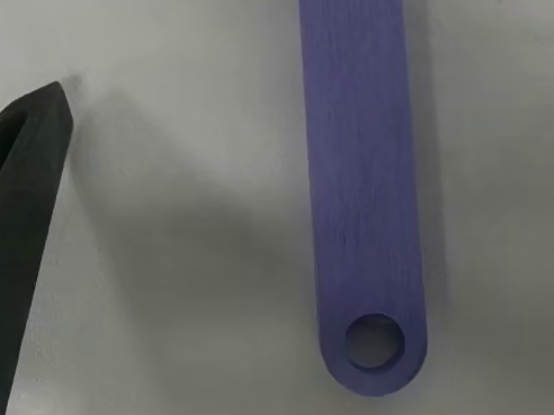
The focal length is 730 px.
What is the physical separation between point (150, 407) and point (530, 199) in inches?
3.05

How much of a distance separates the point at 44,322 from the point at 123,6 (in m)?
0.059

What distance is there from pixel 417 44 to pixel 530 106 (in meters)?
0.024

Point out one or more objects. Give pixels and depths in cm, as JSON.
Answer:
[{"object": "purple strip", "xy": [362, 138], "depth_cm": 12.3}]

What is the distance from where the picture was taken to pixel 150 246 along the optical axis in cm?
13.2

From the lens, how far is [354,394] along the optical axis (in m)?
0.131

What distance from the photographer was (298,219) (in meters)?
0.131

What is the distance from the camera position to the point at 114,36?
0.433 ft

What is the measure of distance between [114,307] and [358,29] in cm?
6.5

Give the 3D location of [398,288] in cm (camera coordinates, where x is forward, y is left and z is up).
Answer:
(12.2, -2.0, -1.3)

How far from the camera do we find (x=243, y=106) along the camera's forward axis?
0.431ft

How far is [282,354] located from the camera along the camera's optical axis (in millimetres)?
131

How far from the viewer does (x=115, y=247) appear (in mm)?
132

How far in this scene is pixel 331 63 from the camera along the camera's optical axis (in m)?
0.123

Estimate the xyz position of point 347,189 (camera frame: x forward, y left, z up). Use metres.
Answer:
(0.123, -0.012, 0.003)
